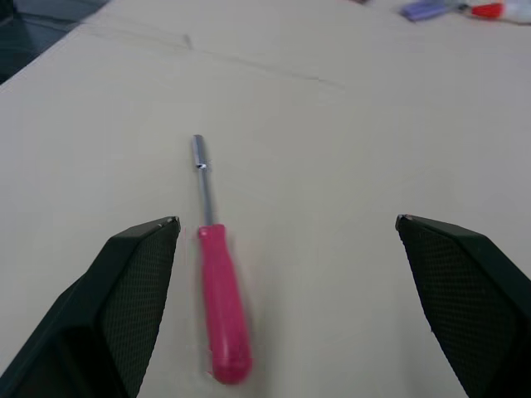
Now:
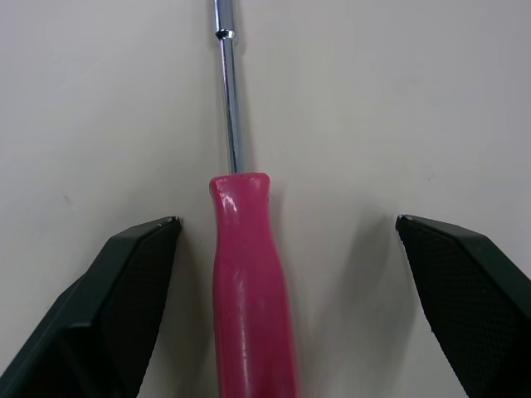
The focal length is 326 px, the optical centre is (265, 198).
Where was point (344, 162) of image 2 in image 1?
[275, 217]
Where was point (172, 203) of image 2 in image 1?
[189, 240]
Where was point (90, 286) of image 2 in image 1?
on the gripper
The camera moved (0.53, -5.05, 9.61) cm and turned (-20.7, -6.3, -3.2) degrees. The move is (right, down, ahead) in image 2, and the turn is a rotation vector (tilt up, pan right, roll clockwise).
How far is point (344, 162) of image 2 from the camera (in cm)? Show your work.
Same point in image 1: (275, 217)
Lens distortion: small
With the camera's turn undone = (275, 217) rotated by (20.7, 6.3, 3.2) degrees = (315, 97)
Disparity in y = 97 - 162 = -65 px
Pixels from centre = 97 - 198 = -101 px
Depth = (focal length * move down - pixels from centre * move ahead) / disparity = (326 * (-5.05) - (-101) * 9.61) / (-65) = (-1646.3 - (-970.61)) / (-65) = -675.69 / (-65) = 10.4 cm
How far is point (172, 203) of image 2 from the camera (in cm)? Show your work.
Same point in image 1: (189, 240)
Lens distortion: small
With the camera's turn undone = (189, 240) rotated by (20.7, 6.3, 3.2) degrees = (226, 117)
Disparity in y = 117 - 203 = -86 px
Pixels from centre = 117 - 198 = -81 px
Depth = (focal length * move down - pixels from centre * move ahead) / disparity = (326 * (-5.05) - (-81) * 9.61) / (-86) = (-1646.3 - (-778.41)) / (-86) = -867.89 / (-86) = 10.1 cm
